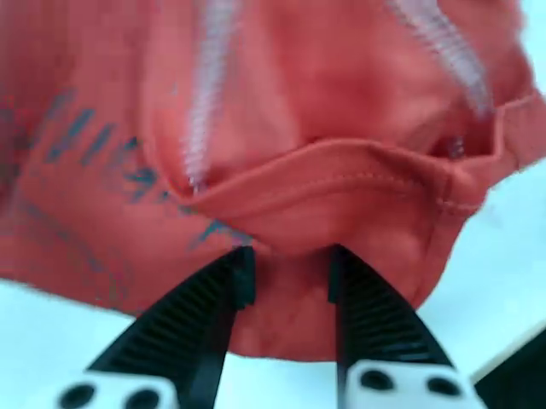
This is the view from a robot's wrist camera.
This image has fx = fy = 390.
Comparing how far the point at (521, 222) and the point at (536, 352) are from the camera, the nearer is the point at (521, 222).
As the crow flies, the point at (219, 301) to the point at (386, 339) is 4.3cm.
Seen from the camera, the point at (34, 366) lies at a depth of 20.6cm.
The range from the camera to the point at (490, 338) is 19.8cm.
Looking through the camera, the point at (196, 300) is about 10.2cm away.
